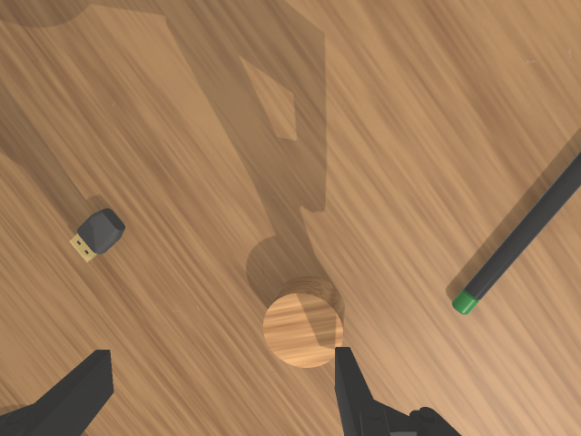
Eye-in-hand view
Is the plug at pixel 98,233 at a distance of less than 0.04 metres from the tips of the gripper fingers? no
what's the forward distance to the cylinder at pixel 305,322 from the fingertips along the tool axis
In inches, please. 0.5 inches
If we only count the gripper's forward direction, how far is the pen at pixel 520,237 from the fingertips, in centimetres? 0.8 centimetres
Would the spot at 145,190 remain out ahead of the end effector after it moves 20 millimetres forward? yes
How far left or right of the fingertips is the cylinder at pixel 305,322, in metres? right: 0.033 metres
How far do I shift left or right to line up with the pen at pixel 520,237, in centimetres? right: 11.8 centimetres
